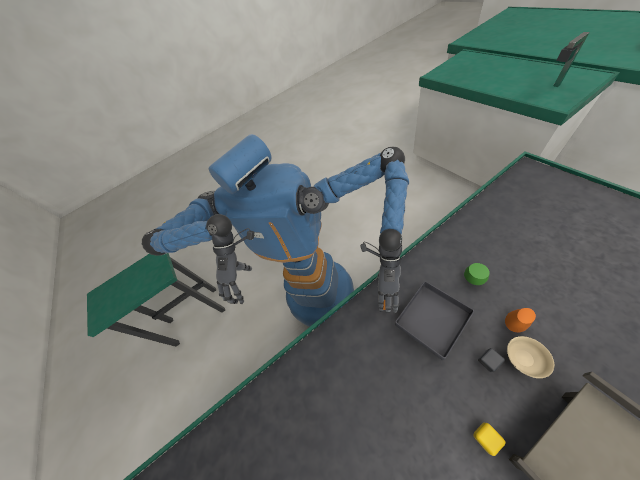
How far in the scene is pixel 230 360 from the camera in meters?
1.916

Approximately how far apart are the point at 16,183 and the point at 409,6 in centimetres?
764.0

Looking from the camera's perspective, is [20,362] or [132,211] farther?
[132,211]

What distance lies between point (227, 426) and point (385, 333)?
71.0 centimetres

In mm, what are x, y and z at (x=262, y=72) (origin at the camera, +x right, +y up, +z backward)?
(-1022, 2977, -4177)

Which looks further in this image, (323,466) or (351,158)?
(351,158)

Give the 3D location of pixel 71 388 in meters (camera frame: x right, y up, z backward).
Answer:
(-2.207, -1.319, -2.087)

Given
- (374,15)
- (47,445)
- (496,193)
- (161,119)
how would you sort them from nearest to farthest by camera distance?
1. (496,193)
2. (47,445)
3. (161,119)
4. (374,15)

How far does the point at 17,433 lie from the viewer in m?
1.819

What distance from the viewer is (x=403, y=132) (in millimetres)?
3058

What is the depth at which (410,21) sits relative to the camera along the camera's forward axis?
513.8 cm

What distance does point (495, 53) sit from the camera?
205.7 centimetres

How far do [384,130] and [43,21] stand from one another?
4.120 metres

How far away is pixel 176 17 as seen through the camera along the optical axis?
3.192m

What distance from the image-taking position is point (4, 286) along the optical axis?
240.9cm

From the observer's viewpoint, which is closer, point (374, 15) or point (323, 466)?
point (323, 466)

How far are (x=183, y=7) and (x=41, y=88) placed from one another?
2.056m

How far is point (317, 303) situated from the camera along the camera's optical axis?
5.610 ft

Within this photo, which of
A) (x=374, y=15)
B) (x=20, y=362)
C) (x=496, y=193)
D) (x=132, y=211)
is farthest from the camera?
(x=374, y=15)

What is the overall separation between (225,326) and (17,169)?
12.623ft

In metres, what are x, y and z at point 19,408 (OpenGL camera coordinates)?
(-2.455, -1.376, -1.920)

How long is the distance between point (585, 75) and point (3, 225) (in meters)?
5.849

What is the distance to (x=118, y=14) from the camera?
2900mm
